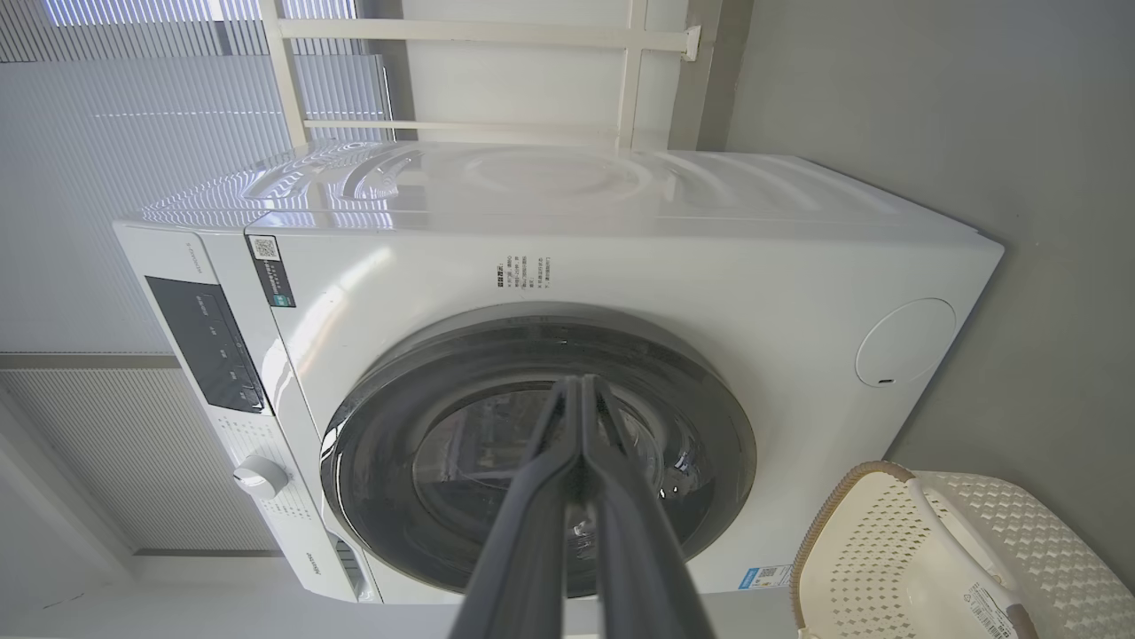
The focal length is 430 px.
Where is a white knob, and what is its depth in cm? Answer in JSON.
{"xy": [262, 477], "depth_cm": 46.7}
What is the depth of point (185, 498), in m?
1.436
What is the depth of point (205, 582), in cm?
148.6
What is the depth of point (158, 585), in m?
1.459
